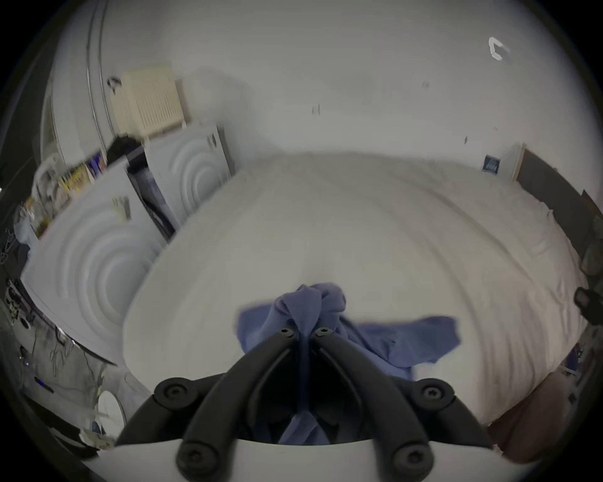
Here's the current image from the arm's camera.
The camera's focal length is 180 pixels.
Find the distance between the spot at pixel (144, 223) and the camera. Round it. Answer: 50 centimeters
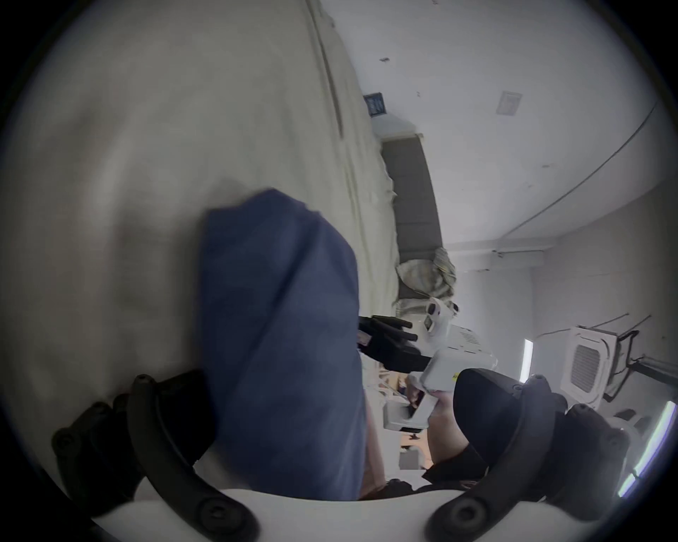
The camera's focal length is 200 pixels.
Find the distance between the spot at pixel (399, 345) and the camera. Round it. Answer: 21 centimeters
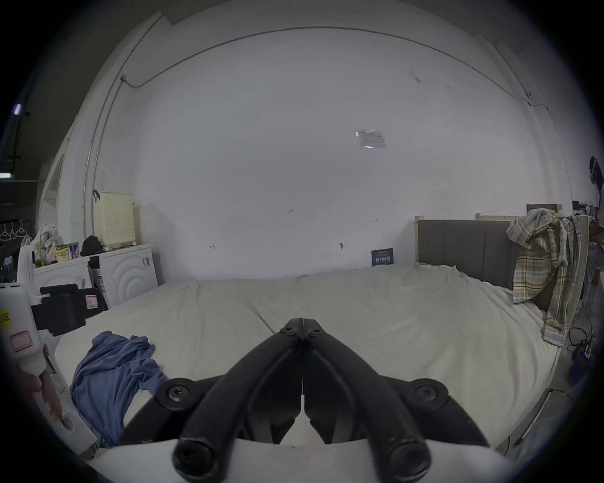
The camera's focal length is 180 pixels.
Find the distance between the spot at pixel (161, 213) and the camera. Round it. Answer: 129 centimeters
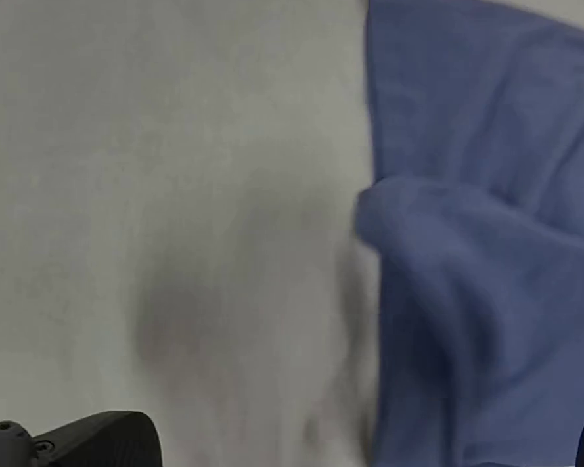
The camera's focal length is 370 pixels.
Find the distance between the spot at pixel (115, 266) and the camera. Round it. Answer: 19 centimeters
